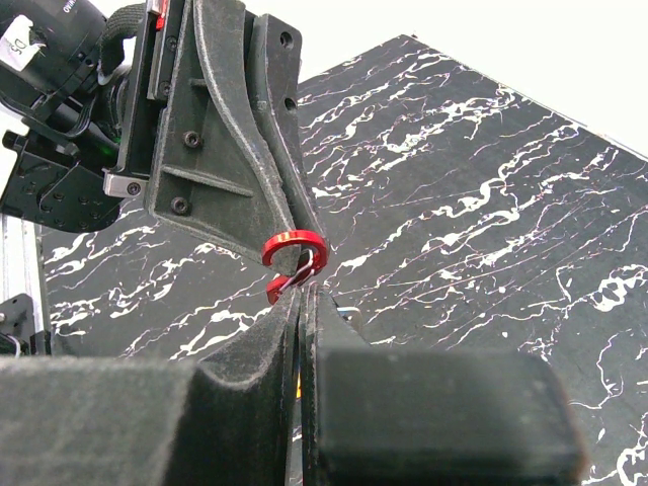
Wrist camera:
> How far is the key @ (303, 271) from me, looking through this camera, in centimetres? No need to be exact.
Approximately 14 cm.
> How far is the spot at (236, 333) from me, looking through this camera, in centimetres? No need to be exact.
Approximately 42 cm.
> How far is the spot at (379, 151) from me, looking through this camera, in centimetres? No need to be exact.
Approximately 56 cm.
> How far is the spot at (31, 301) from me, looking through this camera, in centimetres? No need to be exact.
Approximately 50 cm.
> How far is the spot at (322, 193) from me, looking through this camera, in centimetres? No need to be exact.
Approximately 53 cm.
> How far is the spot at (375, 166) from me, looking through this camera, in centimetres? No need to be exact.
Approximately 54 cm.
